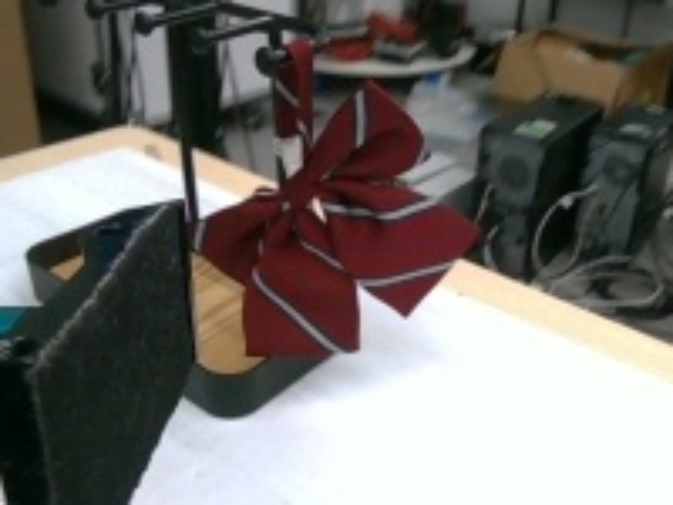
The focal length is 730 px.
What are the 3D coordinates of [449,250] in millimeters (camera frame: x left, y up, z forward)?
(-59, 1, 379)

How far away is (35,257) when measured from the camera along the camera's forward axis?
48.5 centimetres

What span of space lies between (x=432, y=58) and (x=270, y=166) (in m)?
1.007

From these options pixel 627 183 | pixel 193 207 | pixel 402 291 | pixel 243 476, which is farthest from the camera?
pixel 627 183

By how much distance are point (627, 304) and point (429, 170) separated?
0.641 metres

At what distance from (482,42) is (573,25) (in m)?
0.403

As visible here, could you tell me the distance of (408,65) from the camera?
9.498ft

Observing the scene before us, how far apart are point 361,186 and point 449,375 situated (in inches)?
5.37

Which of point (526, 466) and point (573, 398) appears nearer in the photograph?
point (526, 466)

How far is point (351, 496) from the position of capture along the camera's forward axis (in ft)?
1.145

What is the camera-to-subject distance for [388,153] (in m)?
0.351

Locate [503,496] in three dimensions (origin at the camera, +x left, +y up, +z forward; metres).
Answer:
(-0.079, -0.116, 0.348)

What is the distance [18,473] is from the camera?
0.222ft

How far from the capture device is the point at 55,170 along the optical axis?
0.673 m

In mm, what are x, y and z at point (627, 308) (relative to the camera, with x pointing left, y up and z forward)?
(-668, -127, 1643)

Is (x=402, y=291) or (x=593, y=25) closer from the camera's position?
(x=402, y=291)

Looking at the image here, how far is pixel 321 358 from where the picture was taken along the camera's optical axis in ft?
1.415

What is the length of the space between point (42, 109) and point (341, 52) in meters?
1.155

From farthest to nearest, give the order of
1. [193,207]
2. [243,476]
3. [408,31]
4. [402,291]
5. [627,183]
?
[408,31], [627,183], [193,207], [402,291], [243,476]

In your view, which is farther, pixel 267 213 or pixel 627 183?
pixel 627 183

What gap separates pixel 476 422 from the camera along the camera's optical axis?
39.2 centimetres

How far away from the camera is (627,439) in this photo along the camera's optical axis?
380 millimetres

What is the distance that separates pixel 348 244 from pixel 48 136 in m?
2.228
